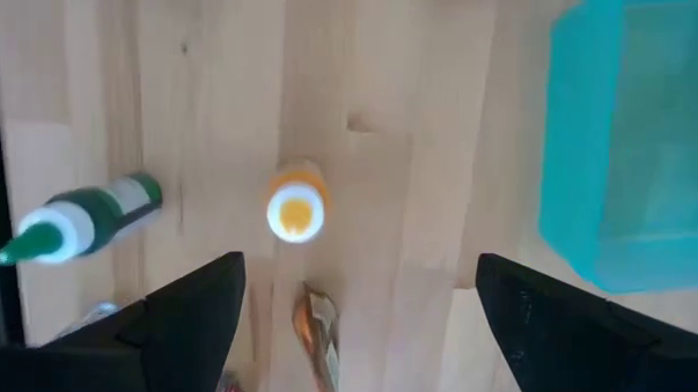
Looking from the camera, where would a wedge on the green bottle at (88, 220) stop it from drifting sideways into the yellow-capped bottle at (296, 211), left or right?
right
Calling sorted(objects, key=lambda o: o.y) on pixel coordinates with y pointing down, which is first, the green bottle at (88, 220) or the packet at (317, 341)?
the green bottle
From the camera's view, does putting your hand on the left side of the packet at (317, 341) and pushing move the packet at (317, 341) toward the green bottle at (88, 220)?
no
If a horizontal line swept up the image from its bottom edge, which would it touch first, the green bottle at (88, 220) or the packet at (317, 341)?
the packet
